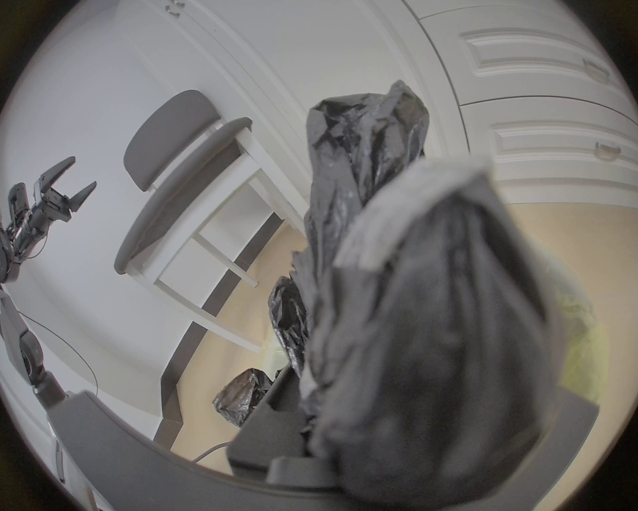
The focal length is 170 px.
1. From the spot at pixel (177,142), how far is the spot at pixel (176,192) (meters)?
0.424 m
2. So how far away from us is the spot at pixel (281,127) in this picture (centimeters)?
43.1 cm
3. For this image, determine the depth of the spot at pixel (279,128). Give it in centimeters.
43.7 cm
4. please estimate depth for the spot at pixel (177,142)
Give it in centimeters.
40.7 cm
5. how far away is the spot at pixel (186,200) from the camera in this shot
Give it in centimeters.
24.4 cm
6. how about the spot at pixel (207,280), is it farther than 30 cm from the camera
Yes
